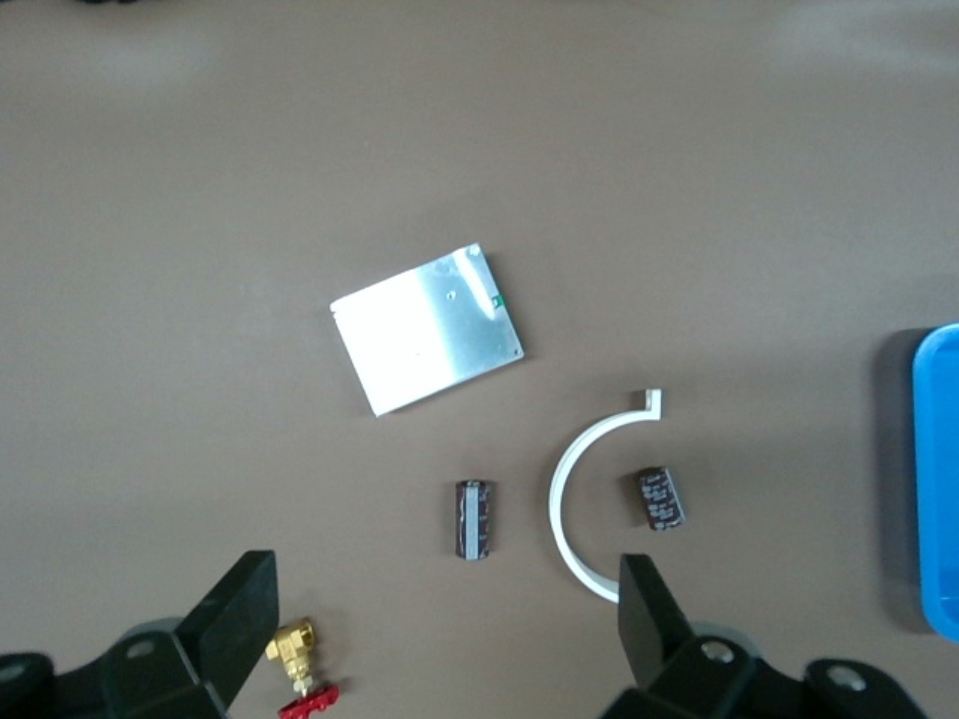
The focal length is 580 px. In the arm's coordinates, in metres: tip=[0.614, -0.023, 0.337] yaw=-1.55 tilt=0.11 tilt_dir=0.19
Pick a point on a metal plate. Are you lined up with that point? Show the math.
Metal plate: pixel (430, 328)
Where the gripper would land: (480, 443)
Error right in the picture ≈ -0.037 m
Error up in the picture ≈ 0.098 m
Picture right, in the arm's axes = (cos(yaw), sin(yaw)) = (cos(-1.55), sin(-1.55)) = (0.021, -1.000)
Picture up, in the arm's axes = (-sin(yaw), cos(yaw)) = (1.000, 0.021)
Move = error right · picture right + error up · picture up = -0.037 · (0.021, -1.000) + 0.098 · (1.000, 0.021) = (0.097, 0.039) m
Target = tip + move = (0.614, -0.023) + (0.097, 0.039) = (0.711, 0.016) m
Length of the move = √(0.097² + 0.039²) = 0.105 m
Lined up (within 0.02 m)? 0.105 ≥ 0.02, so no
